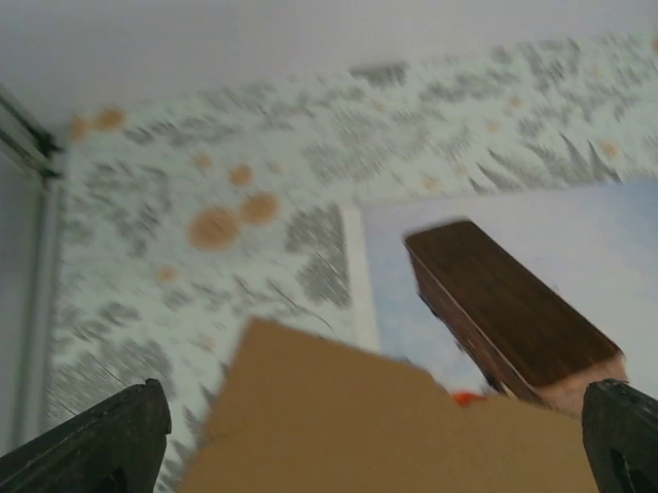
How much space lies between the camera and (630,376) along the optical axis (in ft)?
0.993

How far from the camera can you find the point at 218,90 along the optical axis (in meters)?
0.437

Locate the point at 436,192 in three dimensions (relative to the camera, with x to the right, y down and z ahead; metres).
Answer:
(0.093, -0.046, 0.376)

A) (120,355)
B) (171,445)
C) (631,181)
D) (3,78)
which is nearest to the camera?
(171,445)

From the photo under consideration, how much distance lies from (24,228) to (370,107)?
31.7cm

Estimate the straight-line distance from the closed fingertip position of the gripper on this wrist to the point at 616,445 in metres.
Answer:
0.047

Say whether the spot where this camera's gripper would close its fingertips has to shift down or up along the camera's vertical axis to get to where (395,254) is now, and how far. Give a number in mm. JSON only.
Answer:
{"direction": "up", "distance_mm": 28}

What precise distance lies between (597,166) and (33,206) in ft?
1.630

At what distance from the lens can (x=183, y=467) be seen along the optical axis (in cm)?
29.8

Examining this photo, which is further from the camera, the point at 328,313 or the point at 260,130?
the point at 260,130

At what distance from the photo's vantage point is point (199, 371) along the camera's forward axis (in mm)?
324

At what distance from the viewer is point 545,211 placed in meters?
0.362

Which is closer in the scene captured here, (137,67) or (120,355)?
(120,355)

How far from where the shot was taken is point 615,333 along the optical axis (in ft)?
1.037

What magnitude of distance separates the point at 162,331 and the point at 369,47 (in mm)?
311

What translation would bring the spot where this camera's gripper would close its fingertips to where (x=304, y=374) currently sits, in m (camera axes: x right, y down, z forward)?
(-0.026, 0.056, 0.221)

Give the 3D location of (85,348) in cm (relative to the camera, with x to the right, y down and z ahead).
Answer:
(-17.6, 7.4, 33.6)

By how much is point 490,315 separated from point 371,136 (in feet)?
0.626

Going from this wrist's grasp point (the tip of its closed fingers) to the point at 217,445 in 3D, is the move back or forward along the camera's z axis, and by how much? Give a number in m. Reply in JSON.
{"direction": "forward", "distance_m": 0.207}

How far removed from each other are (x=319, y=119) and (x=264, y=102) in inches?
2.23

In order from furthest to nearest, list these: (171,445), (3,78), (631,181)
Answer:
(3,78)
(631,181)
(171,445)

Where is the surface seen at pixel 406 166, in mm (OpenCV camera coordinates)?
(69, -70, 388)

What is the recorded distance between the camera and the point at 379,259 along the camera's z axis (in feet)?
1.157

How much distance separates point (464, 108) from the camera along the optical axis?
0.414 metres

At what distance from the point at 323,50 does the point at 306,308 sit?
24.5cm

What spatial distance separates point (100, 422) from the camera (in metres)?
0.077

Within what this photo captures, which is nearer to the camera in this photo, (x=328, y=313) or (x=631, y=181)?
(x=328, y=313)
